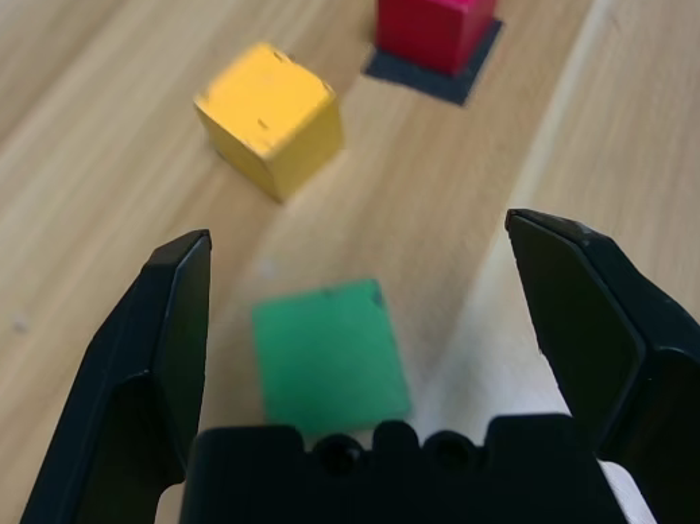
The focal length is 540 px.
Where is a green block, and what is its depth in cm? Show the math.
Location: (327, 348)
Endpoints: (260, 376), (396, 347)
Span in the image = √((396 − 260)² + (376 − 347)²) = 139 px
Real span ≈ 4.1 cm
Depth = focal length × real span / span in the image = 540 × 4.1 / 139 = 15.9 cm
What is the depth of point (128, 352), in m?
0.079
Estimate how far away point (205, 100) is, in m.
0.203
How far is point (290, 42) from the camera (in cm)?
25.2
